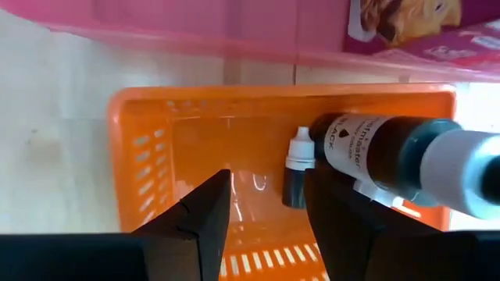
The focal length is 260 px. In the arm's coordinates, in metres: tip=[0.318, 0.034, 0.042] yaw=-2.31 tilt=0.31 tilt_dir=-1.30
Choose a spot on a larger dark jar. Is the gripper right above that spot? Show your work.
Larger dark jar: at (383, 152)
Where the gripper would land: (252, 161)
Error right in the picture ~ 0.040 m
Error up in the picture ~ 0.014 m
Picture right, in the arm's axes = (cos(yaw), sin(yaw)) = (cos(-2.31), sin(-2.31)) = (-0.674, -0.739)
Picture up, in the arm's axes = (-sin(yaw), cos(yaw)) = (0.739, -0.674)
Move = error right * picture right + error up * picture up = 0.040 * (-0.674, -0.739) + 0.014 * (0.739, -0.674) = (-0.017, -0.039) m
New position = tip + move = (0.318, 0.034) + (-0.017, -0.039) = (0.301, -0.005) m
Distance to move = sqrt((-0.017)**2 + (-0.039)**2) = 0.043 m
Lined up (within 0.02 m)? 0.043 >= 0.02, so no
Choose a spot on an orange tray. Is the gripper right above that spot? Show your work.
Orange tray: at (196, 126)
Where the gripper would land: (252, 161)
Error right in the picture ~ -0.033 m
Error up in the picture ~ 0.021 m
Picture right, in the arm's axes = (cos(yaw), sin(yaw)) = (cos(-2.31), sin(-2.31)) = (-0.674, -0.739)
Picture up, in the arm's axes = (-sin(yaw), cos(yaw)) = (0.739, -0.674)
Move = error right * picture right + error up * picture up = -0.033 * (-0.674, -0.739) + 0.021 * (0.739, -0.674) = (0.038, 0.010) m
New position = tip + move = (0.318, 0.034) + (0.038, 0.010) = (0.356, 0.044) m
Distance to move = sqrt(0.038**2 + 0.010**2) = 0.039 m
Lined up (within 0.02 m)? 0.039 >= 0.02, so no
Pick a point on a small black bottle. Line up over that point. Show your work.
Small black bottle: at (297, 176)
Where the gripper would land: (252, 161)
Error right in the picture ~ 0.024 m
Error up in the picture ~ -0.008 m
Picture right, in the arm's axes = (cos(yaw), sin(yaw)) = (cos(-2.31), sin(-2.31)) = (-0.674, -0.739)
Picture up, in the arm's axes = (-sin(yaw), cos(yaw)) = (0.739, -0.674)
Move = error right * picture right + error up * picture up = 0.024 * (-0.674, -0.739) + (-0.008) * (0.739, -0.674) = (-0.022, -0.012) m
New position = tip + move = (0.318, 0.034) + (-0.022, -0.012) = (0.296, 0.022) m
Distance to move = sqrt((-0.022)**2 + (-0.012)**2) = 0.025 m
Lined up already (within 0.02 m)? 0.025 >= 0.02, so no
